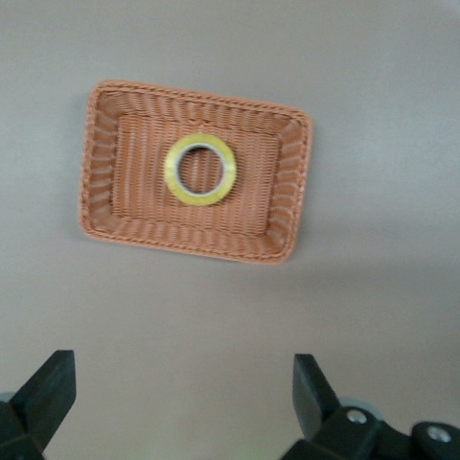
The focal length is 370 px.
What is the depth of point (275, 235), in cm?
62.1
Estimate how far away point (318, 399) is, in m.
0.118
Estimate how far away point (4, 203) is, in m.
0.641
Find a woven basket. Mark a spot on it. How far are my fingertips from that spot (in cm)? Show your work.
Where the fingertips would meet: at (184, 374), depth ~ 16.4 cm
Woven basket: at (135, 120), depth ~ 62.1 cm
Ahead = object depth - fingertip depth = 62.1 - 16.4 = 45.7 cm
Right of the fingertips ~ -11.1 cm
Down from the fingertips ~ -25.3 cm
Distance = sqrt(ahead**2 + right**2 + down**2) = sqrt(45.7**2 + (-11.1)**2 + (-25.3)**2) = 53.4 cm
